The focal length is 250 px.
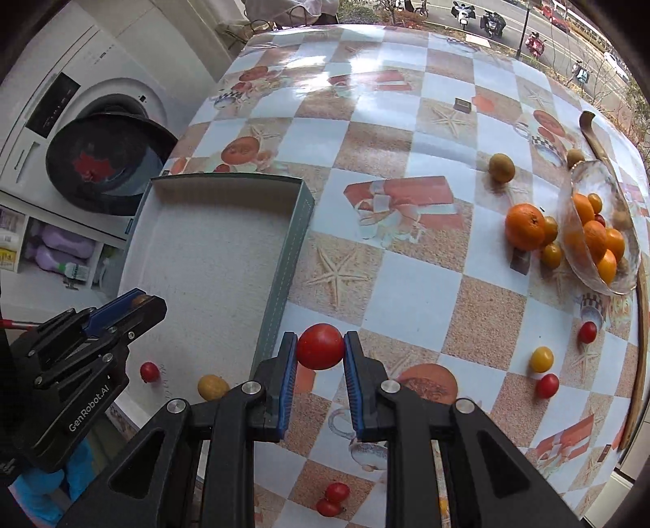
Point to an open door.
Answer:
(109, 162)

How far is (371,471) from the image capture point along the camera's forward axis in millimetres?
161

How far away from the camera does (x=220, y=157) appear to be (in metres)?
0.256

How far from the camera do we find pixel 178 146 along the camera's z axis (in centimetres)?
28.9

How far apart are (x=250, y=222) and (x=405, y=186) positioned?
0.144 meters

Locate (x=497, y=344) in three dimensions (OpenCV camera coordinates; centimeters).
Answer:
(14.1, 5.3, 15.6)

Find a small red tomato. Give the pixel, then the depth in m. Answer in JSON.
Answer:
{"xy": [148, 372], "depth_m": 0.206}

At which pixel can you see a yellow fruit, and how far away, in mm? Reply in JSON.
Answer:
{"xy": [211, 386], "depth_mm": 180}

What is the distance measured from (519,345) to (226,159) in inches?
13.71

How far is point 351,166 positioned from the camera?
21.2 cm

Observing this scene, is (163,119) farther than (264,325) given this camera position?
Yes

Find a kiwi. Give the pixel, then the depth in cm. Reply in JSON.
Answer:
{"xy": [501, 167], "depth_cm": 15.9}

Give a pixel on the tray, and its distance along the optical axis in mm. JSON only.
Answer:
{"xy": [284, 260], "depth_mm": 179}

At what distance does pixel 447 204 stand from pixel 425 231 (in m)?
0.033

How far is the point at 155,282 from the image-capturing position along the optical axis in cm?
24.4

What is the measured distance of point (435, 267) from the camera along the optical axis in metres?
0.180

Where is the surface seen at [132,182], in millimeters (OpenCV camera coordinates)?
(-655, -333, 653)

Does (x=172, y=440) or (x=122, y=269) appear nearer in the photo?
(x=172, y=440)

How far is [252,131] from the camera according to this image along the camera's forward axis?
0.827 feet

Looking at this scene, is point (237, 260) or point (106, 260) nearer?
point (237, 260)

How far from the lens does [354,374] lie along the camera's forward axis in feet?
0.276

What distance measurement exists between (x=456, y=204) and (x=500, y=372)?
145 mm
